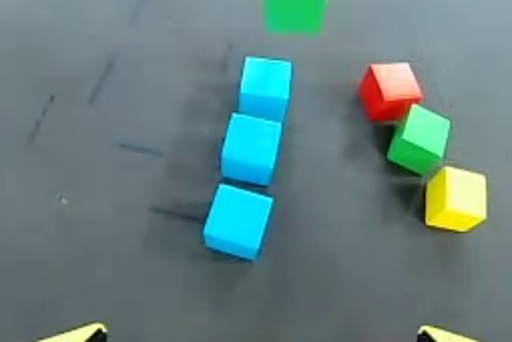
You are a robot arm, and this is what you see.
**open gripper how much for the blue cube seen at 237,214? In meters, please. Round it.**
about 0.03 m

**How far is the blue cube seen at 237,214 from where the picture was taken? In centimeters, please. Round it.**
about 23 cm

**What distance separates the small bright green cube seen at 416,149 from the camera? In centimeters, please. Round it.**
about 26 cm

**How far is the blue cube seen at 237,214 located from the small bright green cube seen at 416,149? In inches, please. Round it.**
about 5 in

